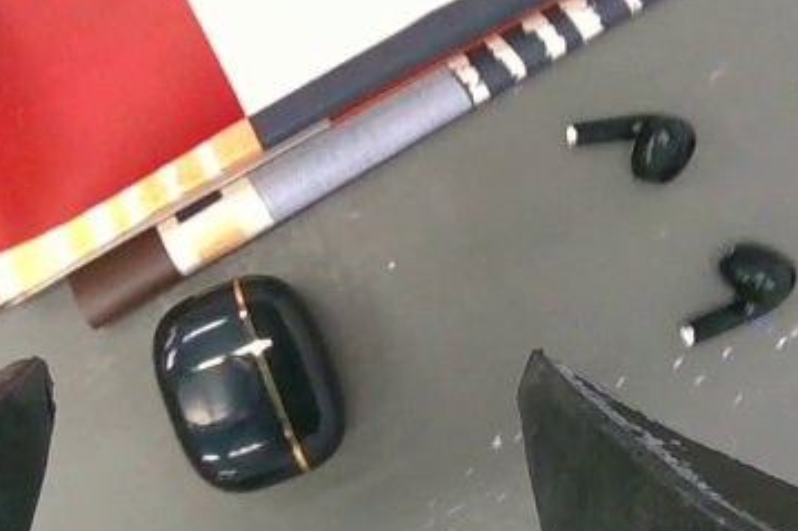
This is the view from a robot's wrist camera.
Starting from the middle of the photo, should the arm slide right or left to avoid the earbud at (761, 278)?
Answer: left
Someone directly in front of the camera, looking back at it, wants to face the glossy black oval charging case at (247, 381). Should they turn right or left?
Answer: right
